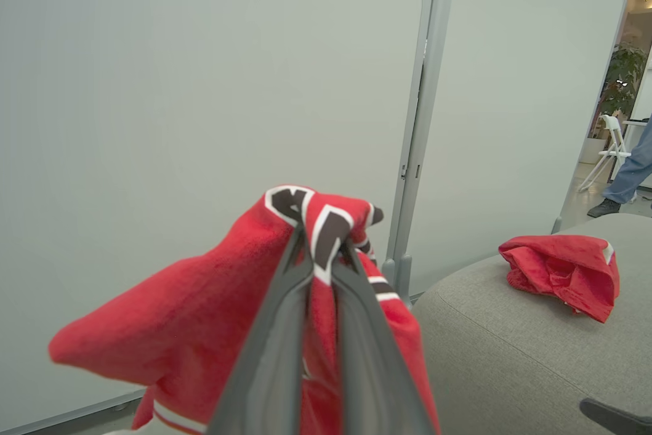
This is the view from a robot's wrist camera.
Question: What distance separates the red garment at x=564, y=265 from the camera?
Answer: It's roughly 45.7 centimetres from the lens.

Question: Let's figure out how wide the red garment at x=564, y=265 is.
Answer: 10.0 centimetres

